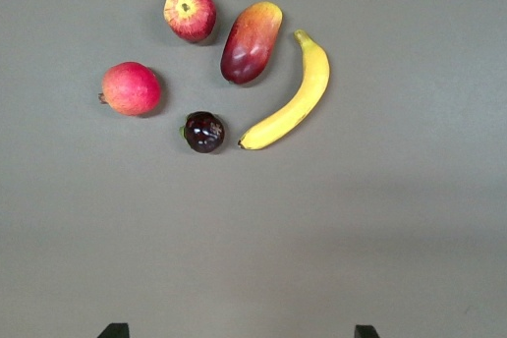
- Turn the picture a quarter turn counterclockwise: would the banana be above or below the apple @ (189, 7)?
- Above
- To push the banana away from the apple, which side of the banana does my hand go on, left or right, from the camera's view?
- Left
